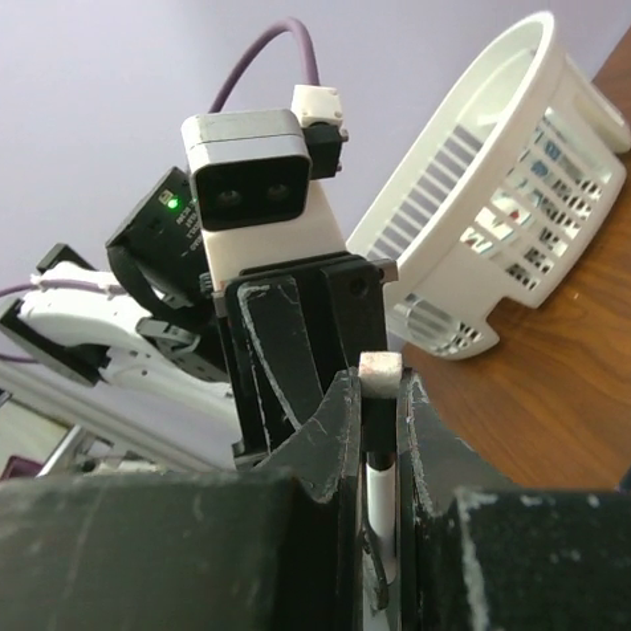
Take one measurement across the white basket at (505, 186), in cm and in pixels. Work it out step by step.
Physical size ≈ 32.5 cm
Opposite edges: (402, 337), (582, 76)
Apparent size = √((582 − 402)² + (337 − 76)²) = 317 px
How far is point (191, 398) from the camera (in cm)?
51.6
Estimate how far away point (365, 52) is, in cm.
73.2
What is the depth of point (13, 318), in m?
0.44
